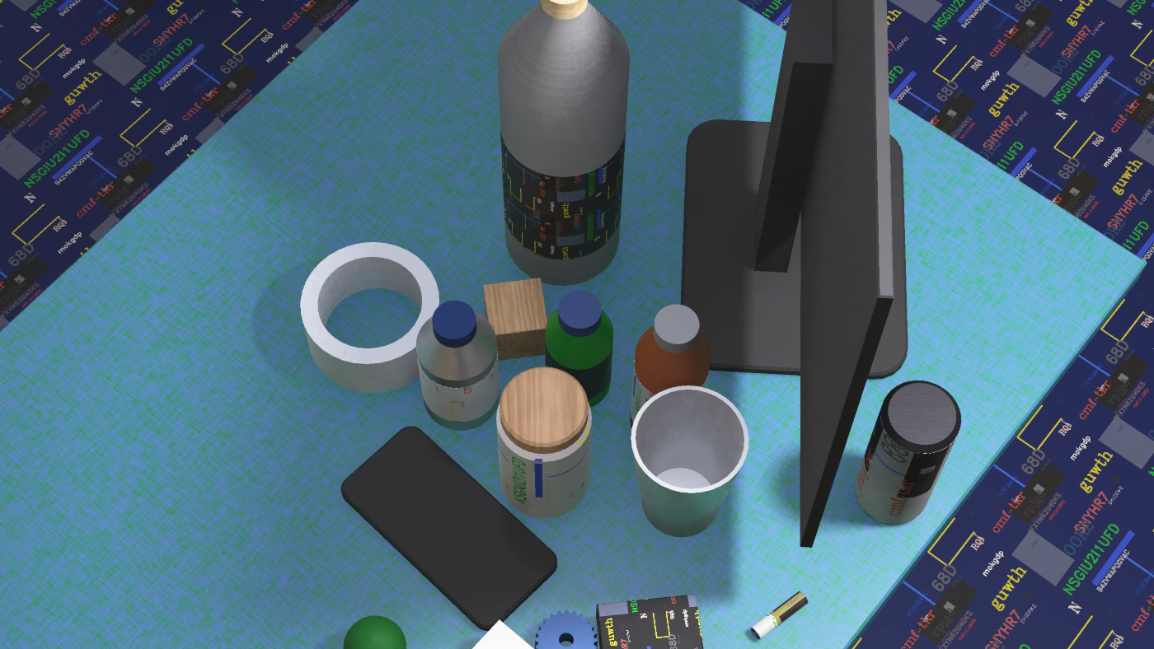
The monitor at (838, 232) is how far from the camera?
A) 7.7ft
B) 1.8ft
C) 15.8ft
D) 3.8ft
D
For the log: distance between the bottle at (458, 366) and pixel (924, 422)?
A) 0.2ft
B) 2.1ft
C) 0.5ft
D) 1.0ft
D
What's the depth of the bottle at (458, 366) in this frame?
A) 4.3ft
B) 2.6ft
A
